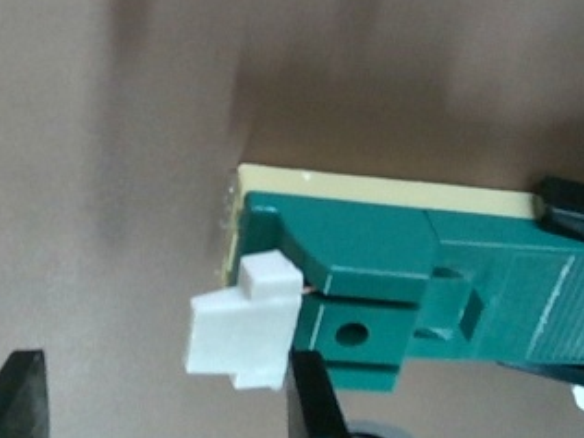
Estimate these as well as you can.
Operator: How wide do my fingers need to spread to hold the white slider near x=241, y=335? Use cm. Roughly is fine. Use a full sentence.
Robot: The physical width of the white slider near x=241, y=335 comes out to 3 cm.
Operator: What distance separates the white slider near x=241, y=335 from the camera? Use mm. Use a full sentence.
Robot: In camera coordinates, the white slider near x=241, y=335 has a depth of 183 mm.
